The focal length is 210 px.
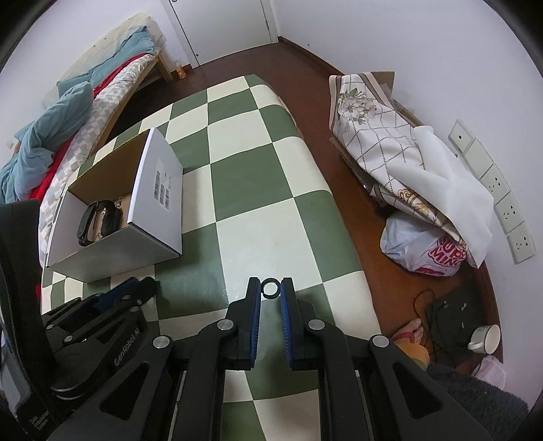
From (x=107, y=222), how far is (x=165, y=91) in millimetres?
1942

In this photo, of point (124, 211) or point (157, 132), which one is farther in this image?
point (124, 211)

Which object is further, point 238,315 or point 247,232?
point 247,232

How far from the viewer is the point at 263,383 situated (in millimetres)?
129

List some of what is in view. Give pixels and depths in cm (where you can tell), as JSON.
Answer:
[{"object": "plastic bag", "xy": [421, 247], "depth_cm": 43.6}, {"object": "mug", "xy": [485, 335]}, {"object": "box", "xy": [156, 189], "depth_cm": 16.4}, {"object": "black ring", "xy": [270, 288]}]

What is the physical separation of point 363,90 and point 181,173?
596mm

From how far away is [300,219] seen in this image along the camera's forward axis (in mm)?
180

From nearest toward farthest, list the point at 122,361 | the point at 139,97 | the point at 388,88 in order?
the point at 122,361, the point at 388,88, the point at 139,97

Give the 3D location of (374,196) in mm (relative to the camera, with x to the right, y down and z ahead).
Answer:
(294, -97, 534)

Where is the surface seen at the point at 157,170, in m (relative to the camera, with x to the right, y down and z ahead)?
(-0.106, -0.057, 0.170)

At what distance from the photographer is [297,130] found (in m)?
0.238

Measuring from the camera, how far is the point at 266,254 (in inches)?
6.78

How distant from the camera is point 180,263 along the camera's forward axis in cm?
18.5

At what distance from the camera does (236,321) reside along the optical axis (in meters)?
0.082

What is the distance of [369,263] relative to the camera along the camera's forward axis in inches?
22.55

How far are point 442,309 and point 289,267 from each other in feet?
1.993

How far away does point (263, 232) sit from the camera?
0.595 feet

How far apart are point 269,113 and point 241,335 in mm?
267
